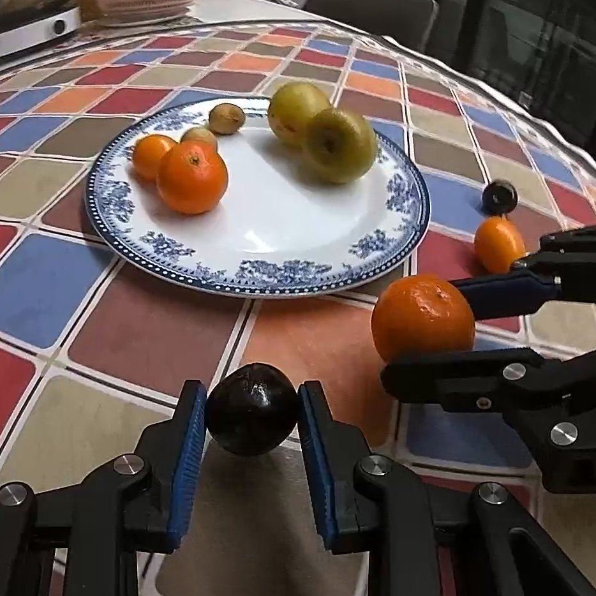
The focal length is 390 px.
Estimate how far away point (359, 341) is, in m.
0.173
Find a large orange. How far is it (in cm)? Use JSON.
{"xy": [420, 312], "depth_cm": 12.6}
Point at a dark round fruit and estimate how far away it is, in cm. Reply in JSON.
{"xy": [254, 407], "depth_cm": 10.9}
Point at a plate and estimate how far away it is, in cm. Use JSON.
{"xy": [282, 231], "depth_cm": 21.2}
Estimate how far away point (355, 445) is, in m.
0.088
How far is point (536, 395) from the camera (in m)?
0.079
